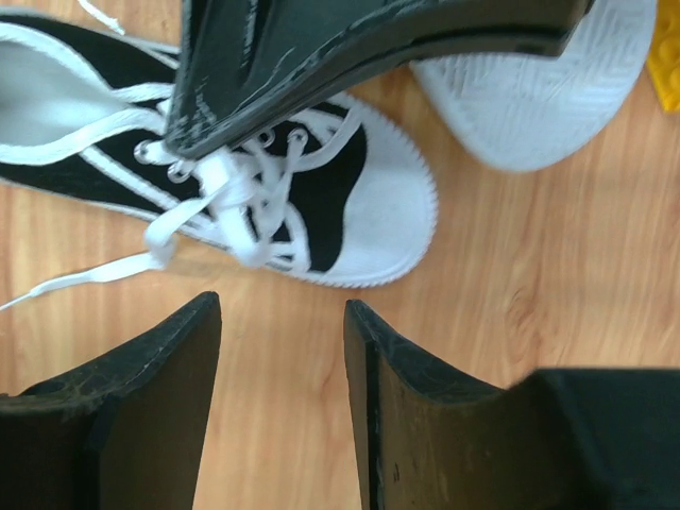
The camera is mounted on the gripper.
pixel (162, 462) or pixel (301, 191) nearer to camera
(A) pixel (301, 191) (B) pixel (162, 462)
B

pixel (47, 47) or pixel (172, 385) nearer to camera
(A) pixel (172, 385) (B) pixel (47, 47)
A

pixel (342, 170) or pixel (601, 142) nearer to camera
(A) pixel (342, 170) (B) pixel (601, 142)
A

